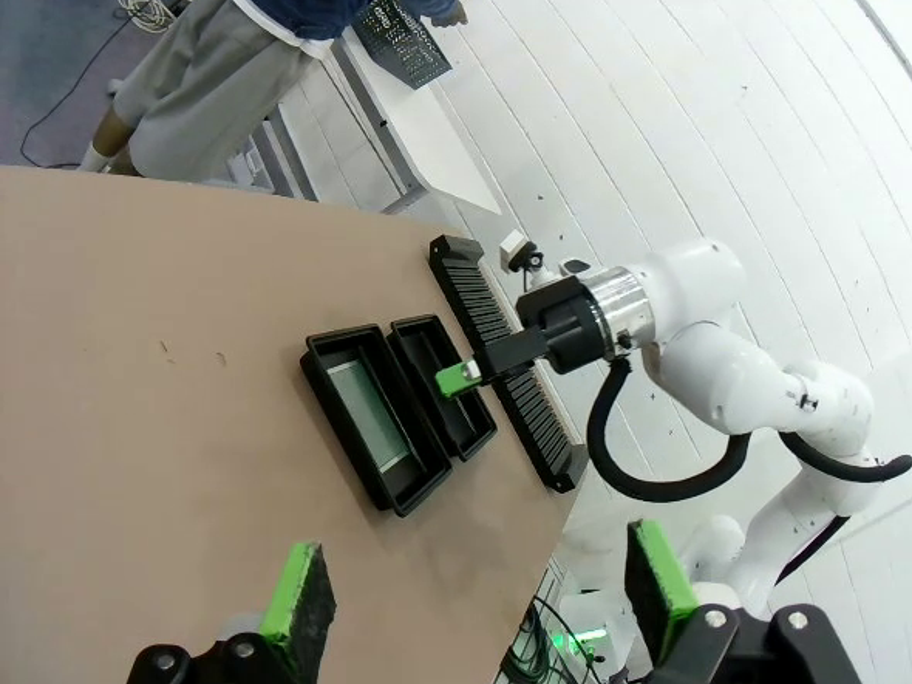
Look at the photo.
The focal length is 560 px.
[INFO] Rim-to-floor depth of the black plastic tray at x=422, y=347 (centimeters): 2.5
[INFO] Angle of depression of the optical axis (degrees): 22
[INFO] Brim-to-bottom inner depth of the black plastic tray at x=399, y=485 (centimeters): 2.8
